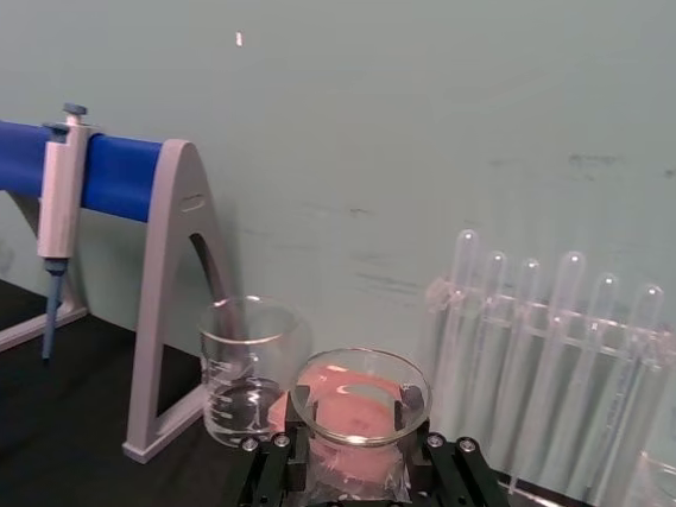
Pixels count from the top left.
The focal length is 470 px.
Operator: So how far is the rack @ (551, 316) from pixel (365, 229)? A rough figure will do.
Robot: Approximately 17 cm
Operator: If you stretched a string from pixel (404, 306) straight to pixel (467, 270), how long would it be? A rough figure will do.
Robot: Approximately 7 cm
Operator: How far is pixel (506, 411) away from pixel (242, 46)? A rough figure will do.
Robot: Approximately 40 cm
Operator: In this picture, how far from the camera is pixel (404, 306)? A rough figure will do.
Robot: Approximately 43 cm
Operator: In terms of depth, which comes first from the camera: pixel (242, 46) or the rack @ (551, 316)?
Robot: The rack @ (551, 316)
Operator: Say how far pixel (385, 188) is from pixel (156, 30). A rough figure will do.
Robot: Approximately 29 cm
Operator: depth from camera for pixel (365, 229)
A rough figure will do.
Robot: Approximately 42 cm
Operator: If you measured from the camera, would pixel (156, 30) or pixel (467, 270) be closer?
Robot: Pixel (467, 270)
